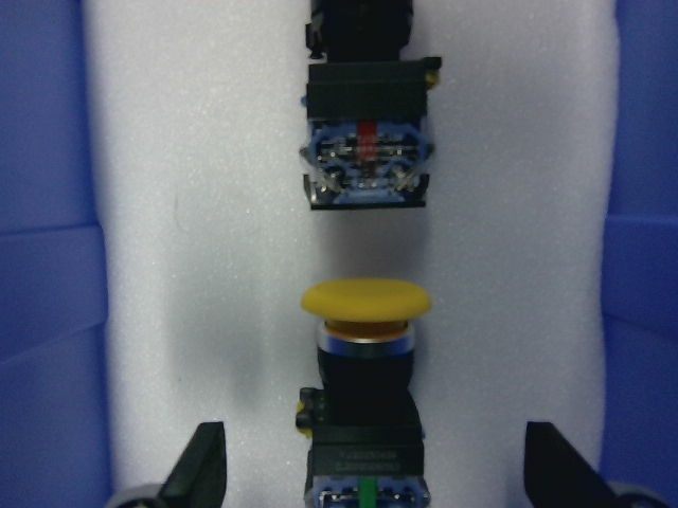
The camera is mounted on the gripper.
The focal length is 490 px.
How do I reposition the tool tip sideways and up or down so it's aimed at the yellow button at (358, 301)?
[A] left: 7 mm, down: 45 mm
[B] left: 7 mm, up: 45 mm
B
